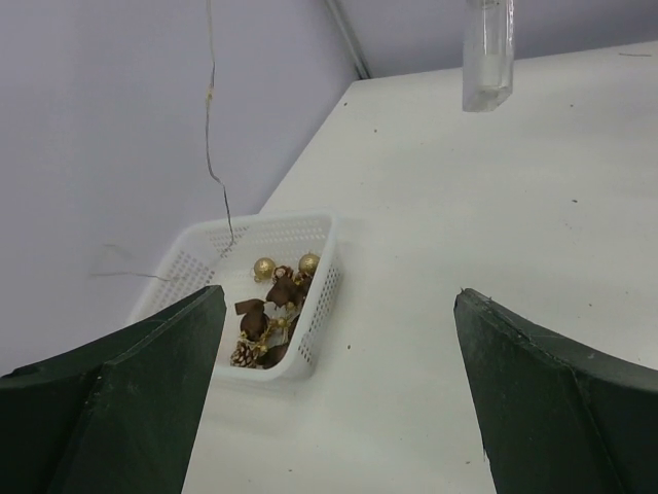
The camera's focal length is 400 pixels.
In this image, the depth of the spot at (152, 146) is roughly 68 cm.
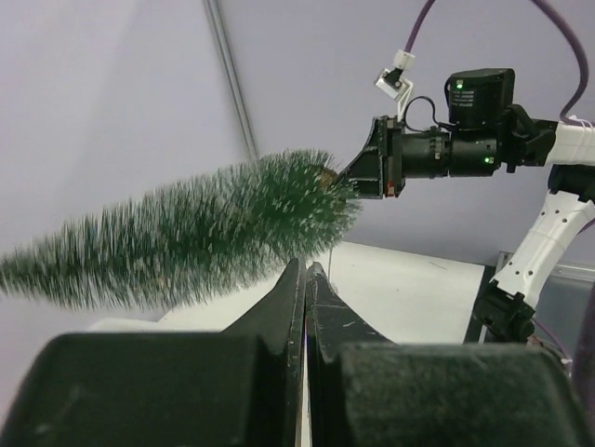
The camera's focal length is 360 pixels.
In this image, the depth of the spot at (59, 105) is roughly 70 cm.
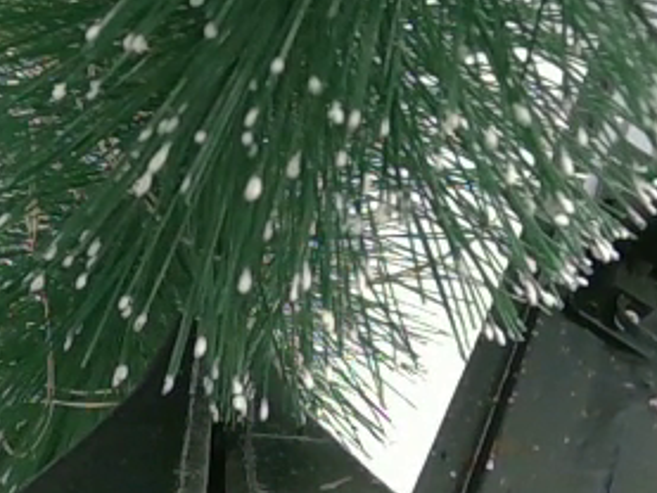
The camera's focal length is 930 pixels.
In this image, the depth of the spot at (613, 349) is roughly 55 cm.
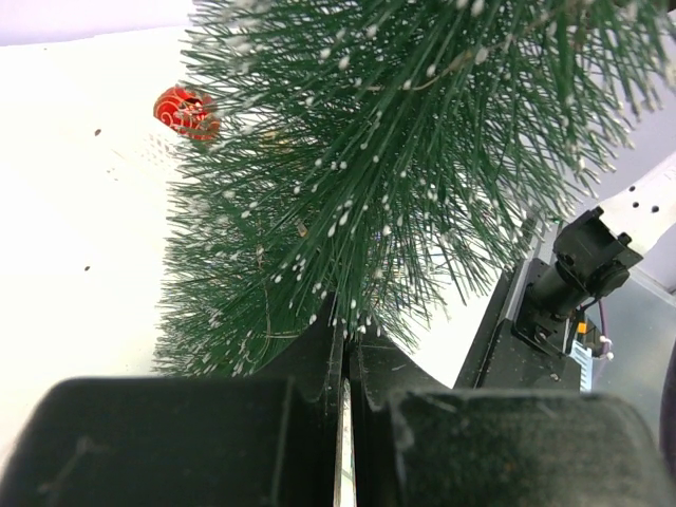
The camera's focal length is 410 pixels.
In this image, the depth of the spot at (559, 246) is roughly 52 cm.
